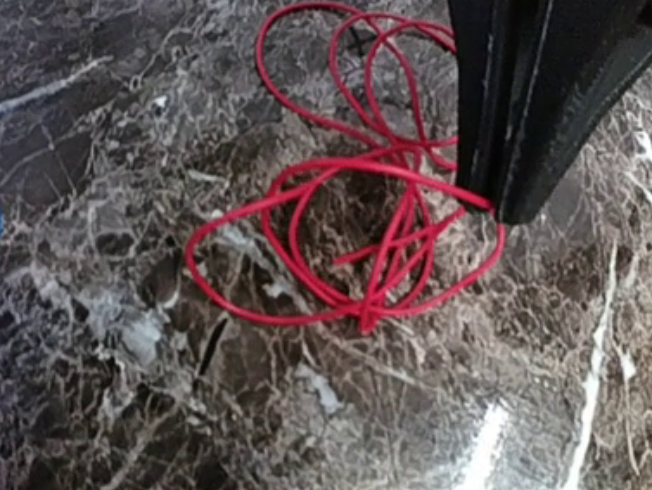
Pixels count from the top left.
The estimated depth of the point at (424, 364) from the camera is seventeen centimetres.
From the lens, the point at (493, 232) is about nineteen centimetres away.
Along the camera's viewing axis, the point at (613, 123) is twenty-three centimetres out.
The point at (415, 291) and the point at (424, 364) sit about two centimetres from each other.
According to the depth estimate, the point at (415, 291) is seventeen centimetres from the camera.
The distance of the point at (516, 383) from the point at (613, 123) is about thirteen centimetres.
